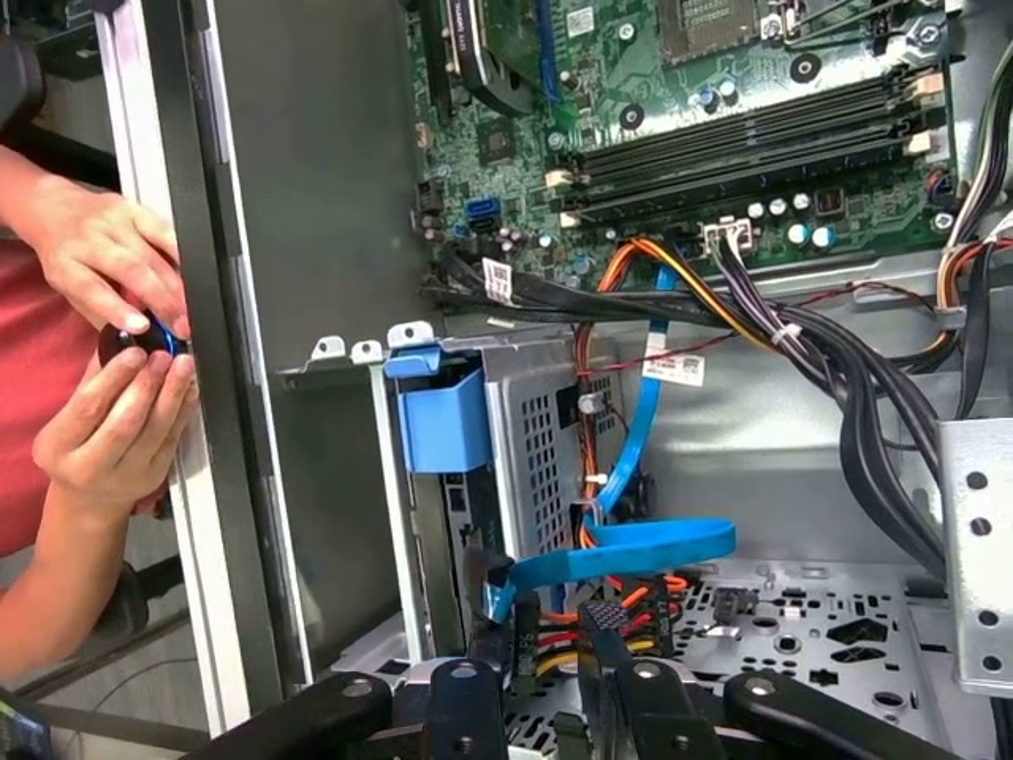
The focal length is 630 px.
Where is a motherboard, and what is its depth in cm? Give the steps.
Location: (586, 125)
Edges: (417, 144), (948, 144)
Size in pixels = 948 - 417 = 531 px
Real size ~ 24.7 cm
Depth = focal length * real size / size in pixels = 630 * 24.7 / 531 = 29.3 cm
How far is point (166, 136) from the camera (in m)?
0.214
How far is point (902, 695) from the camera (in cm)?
20.2
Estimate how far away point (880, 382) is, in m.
0.204
